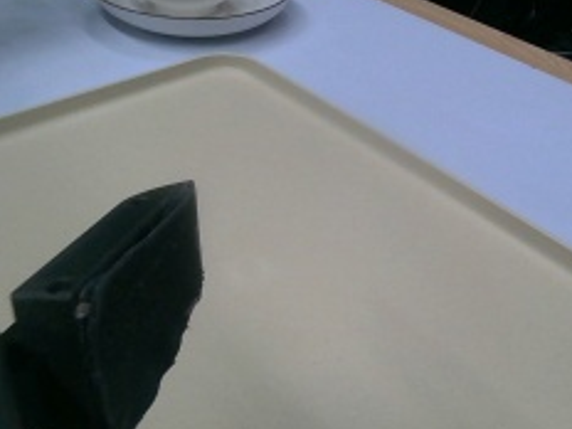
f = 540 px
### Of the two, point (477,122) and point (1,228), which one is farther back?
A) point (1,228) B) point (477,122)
B

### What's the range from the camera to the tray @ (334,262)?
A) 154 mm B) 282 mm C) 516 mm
B

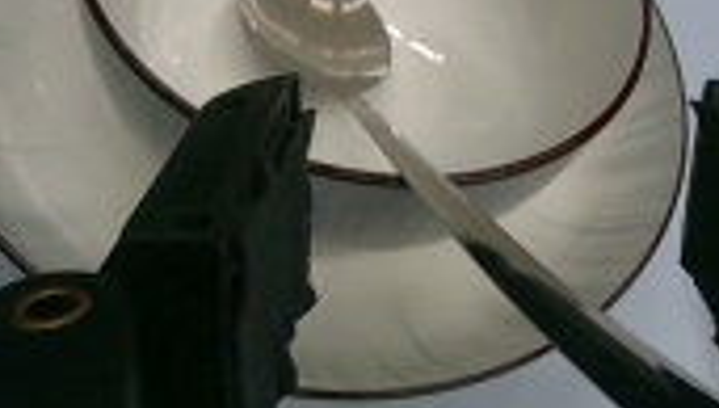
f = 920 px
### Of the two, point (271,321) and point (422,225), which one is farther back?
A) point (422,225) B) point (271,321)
A

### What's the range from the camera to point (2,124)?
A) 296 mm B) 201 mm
B

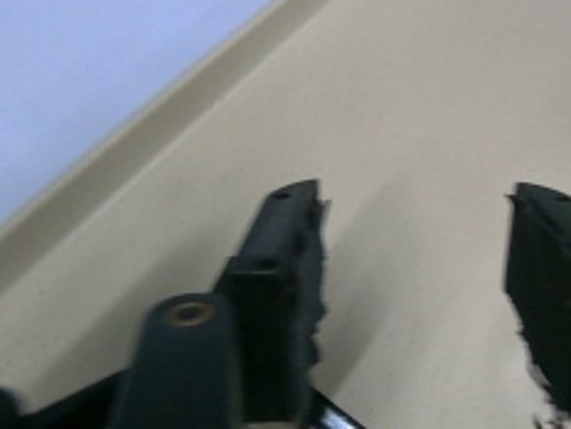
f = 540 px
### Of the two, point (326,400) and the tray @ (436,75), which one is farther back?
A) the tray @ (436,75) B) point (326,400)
A

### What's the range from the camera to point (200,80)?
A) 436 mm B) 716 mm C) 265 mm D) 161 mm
D

